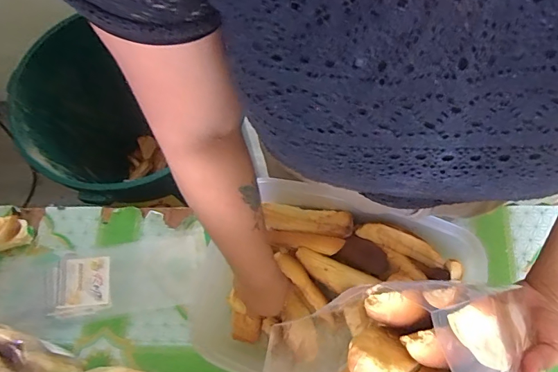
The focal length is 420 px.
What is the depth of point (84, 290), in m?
0.608
